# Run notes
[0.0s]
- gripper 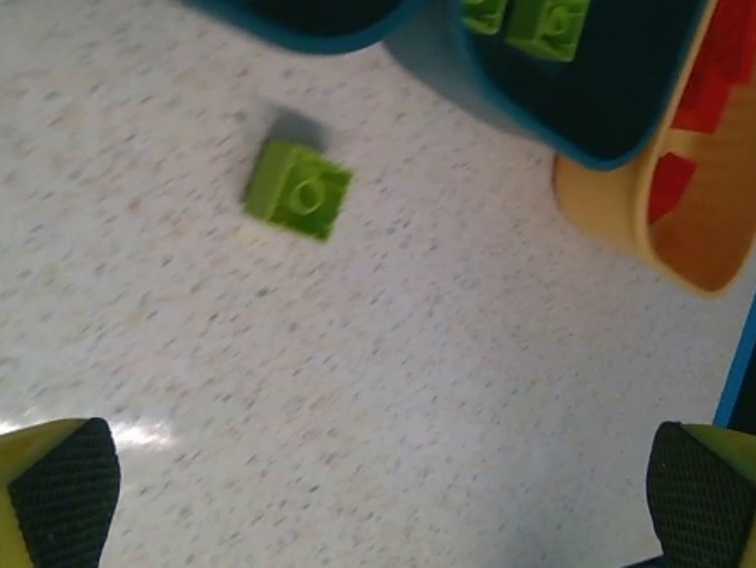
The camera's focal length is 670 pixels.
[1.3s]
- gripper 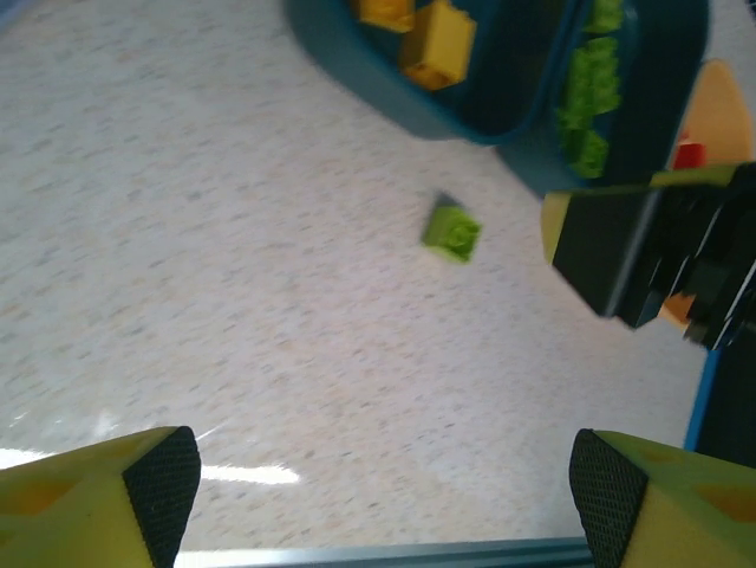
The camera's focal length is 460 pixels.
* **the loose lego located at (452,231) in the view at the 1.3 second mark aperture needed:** 3.7cm
